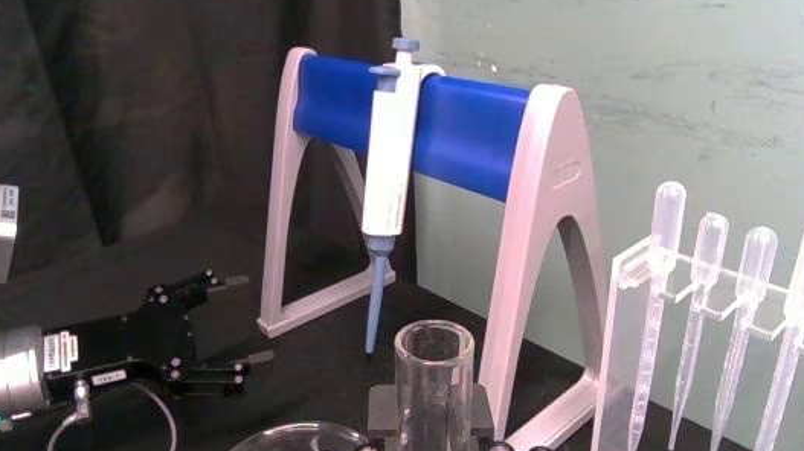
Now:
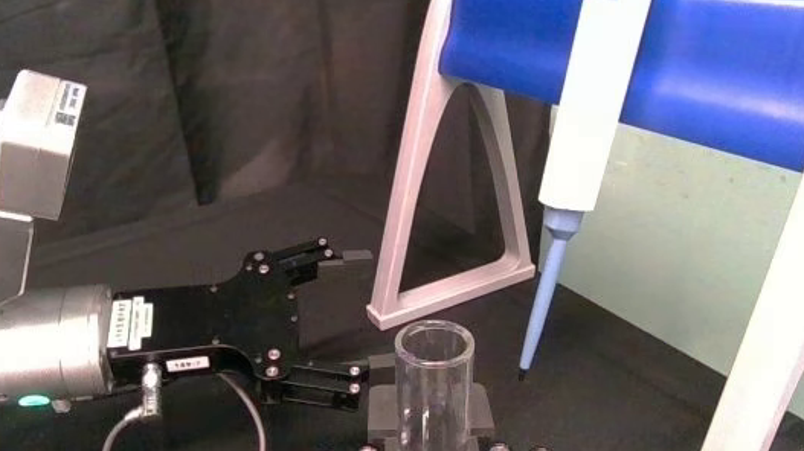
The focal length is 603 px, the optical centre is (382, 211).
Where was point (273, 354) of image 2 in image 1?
[175, 361]
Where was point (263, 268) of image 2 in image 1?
[162, 298]
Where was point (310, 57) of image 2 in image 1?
[195, 106]
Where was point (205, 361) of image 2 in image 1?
[122, 374]
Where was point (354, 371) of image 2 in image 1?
[238, 366]
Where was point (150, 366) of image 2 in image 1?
[79, 382]
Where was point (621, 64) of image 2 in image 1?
[403, 134]
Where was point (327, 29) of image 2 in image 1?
[208, 81]
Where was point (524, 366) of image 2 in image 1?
[368, 351]
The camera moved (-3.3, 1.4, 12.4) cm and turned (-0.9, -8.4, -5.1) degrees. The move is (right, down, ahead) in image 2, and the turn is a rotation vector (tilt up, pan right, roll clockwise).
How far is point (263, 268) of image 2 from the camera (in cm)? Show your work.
Match in image 1: (162, 298)
Lens distortion: small
With the camera's turn undone = (162, 298) rotated by (0.9, 8.4, 5.1) degrees = (252, 270)
Parallax in x = 252 - 263 = -11 px
Pixels from centre = 252 - 382 = -130 px
Depth = (focal length × move right - pixels from centre × move ahead) / parallax = (603 × (-3.3) - (-130) × 12.4) / (-11) = (-1989.9 - (-1612)) / (-11) = -377.9 / (-11) = 34.4 cm
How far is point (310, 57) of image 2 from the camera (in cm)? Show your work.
Match in image 1: (195, 106)
Lens distortion: small
With the camera's turn undone = (195, 106) rotated by (0.9, 8.4, 5.1) degrees = (298, 88)
Parallax in y = 88 - 57 = 31 px
Pixels from centre = 88 - 211 = -123 px
Depth = (focal length × move down - pixels from centre × move ahead) / parallax = (603 × 1.4 - (-123) × 12.4) / 31 = (844.2 - (-1525.2)) / 31 = 2369.4 / 31 = 76.4 cm
